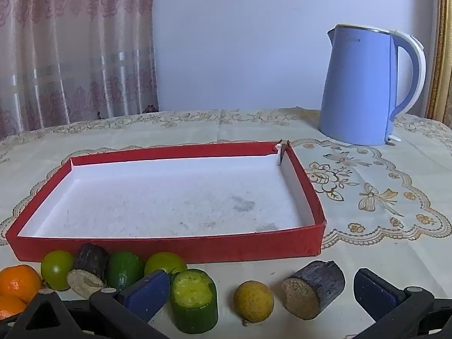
If a claw at its widest opening fit the yellow fruit at pixel (253, 300) with no room to spare, could it pick up the blue kettle?
1) no
2) yes
Answer:
1
If you counted objects on each side of the photo's vertical midline, which side's count, right or left, would leave out the blue kettle?
1) left
2) right
Answer:
1
If an object sitting exactly at the photo's centre swapped places with the blue kettle, which way would that object move, left or right?
1) left
2) right
Answer:
2
Which would a tape measure from the camera show a smaller reading for, the yellow fruit at pixel (253, 300) or the blue kettle?
1) the yellow fruit
2) the blue kettle
Answer:
1
First claim: the blue kettle is nearer the camera than the yellow fruit at pixel (253, 300). Second claim: the yellow fruit at pixel (253, 300) is nearer the camera than the blue kettle. Which is true, the first claim or the second claim?
1) the second claim
2) the first claim
Answer:
1
Which of the blue kettle or the yellow fruit at pixel (253, 300) would throw a shadow covering less area if both stood equally far from a single light?
1) the blue kettle
2) the yellow fruit
Answer:
2
